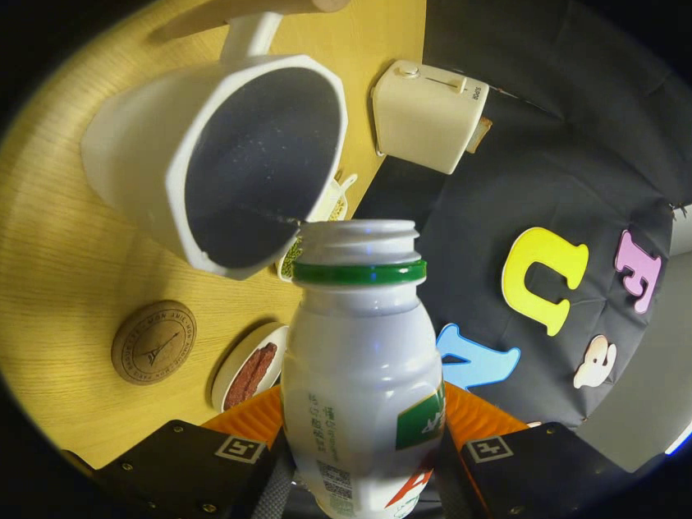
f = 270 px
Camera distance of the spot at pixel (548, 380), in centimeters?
That's 58.9 cm.

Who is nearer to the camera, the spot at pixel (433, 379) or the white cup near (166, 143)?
The white cup near (166, 143) is the nearer one.

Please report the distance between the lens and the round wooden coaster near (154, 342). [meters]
Close to 0.174 m.

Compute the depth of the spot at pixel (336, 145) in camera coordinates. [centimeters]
Estimated at 11.0 cm.

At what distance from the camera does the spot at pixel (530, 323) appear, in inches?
I'd say 24.3 in.

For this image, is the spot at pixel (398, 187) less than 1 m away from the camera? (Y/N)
Y

